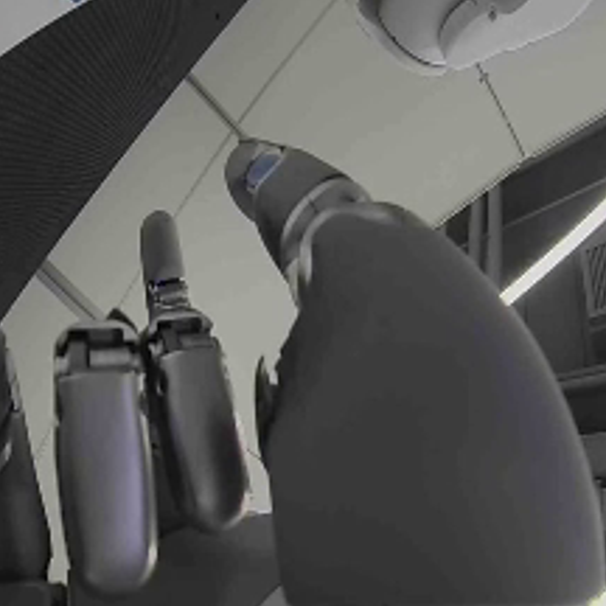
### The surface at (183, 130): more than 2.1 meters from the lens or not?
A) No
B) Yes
A) No

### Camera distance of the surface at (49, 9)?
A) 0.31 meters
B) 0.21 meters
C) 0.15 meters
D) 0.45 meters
B) 0.21 meters

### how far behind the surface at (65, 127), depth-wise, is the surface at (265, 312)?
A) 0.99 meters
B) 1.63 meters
A) 0.99 meters

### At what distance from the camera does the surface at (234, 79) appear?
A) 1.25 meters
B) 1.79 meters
A) 1.25 meters

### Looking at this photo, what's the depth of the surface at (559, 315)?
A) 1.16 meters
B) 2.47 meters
B) 2.47 meters

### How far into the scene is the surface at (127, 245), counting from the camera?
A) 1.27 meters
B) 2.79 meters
A) 1.27 meters

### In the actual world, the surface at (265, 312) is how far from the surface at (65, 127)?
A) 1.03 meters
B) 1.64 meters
A) 1.03 meters

